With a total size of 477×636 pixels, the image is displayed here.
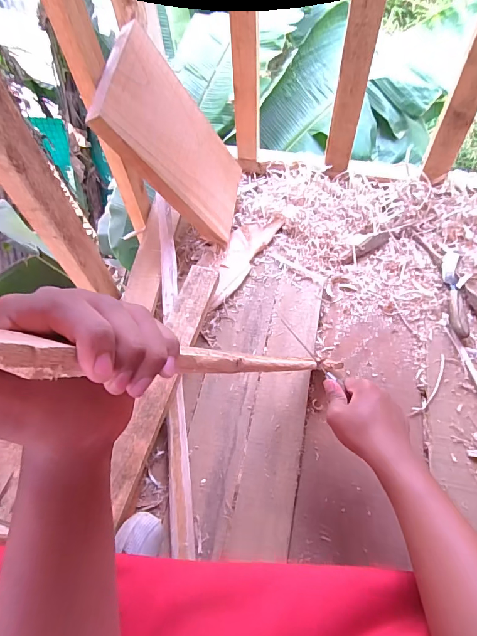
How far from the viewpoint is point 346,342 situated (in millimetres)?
653

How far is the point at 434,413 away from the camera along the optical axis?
579mm

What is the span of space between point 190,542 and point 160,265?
0.44 metres

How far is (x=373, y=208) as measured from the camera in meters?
0.76

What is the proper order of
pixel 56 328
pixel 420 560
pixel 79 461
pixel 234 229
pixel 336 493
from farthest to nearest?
pixel 234 229, pixel 336 493, pixel 420 560, pixel 79 461, pixel 56 328

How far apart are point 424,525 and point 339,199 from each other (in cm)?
62.8

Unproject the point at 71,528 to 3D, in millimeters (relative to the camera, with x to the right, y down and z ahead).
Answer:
(-98, 124, 218)

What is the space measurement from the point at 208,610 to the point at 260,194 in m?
0.72

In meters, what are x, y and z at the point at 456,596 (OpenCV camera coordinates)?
(0.178, 0.228, 0.303)

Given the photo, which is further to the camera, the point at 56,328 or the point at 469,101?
the point at 469,101

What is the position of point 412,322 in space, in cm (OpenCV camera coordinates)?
(31.0, 0.8, 66.3)

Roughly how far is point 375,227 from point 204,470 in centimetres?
56.0

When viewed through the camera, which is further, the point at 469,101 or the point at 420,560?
the point at 469,101

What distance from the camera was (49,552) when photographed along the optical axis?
212 millimetres

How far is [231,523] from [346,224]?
0.58m

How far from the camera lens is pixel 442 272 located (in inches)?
27.16

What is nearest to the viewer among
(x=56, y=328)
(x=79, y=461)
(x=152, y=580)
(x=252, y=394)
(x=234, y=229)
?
(x=56, y=328)

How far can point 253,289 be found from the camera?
2.355ft

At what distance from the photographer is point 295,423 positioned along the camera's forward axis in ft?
1.89

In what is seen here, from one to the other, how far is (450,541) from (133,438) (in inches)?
14.91

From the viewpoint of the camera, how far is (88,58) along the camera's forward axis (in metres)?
0.51

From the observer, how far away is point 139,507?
0.53m

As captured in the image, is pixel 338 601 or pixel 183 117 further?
pixel 183 117
